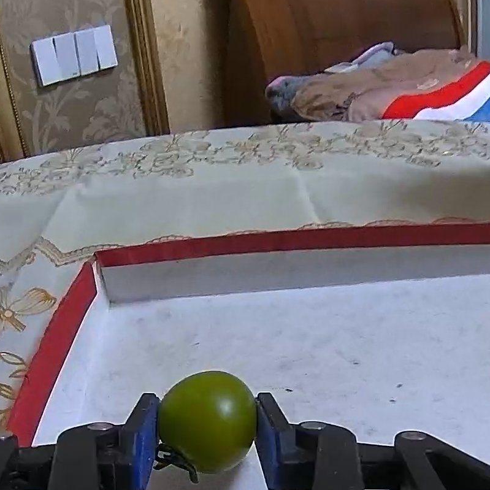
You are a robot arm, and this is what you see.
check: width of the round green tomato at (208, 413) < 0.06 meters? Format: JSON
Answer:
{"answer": true}
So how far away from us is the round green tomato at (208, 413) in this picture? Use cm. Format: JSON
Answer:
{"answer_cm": 13.6}
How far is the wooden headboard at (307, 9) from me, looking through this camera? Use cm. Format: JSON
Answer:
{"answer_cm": 109.3}
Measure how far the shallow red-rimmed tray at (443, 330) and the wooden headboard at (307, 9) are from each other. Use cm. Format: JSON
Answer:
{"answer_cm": 121.5}
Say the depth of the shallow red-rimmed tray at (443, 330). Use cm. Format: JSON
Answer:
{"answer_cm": 21.4}
